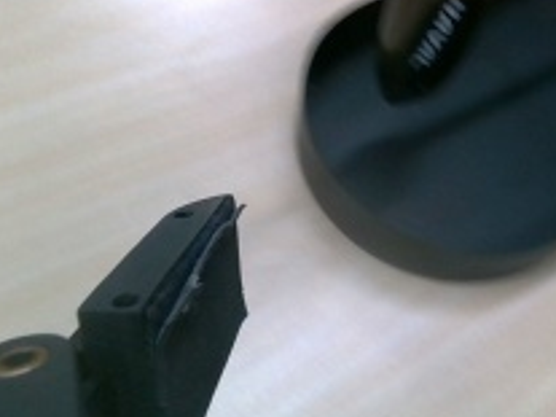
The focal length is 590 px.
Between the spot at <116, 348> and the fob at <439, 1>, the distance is 18cm.
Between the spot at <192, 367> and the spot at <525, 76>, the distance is 28cm.
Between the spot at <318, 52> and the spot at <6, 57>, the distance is 15cm.
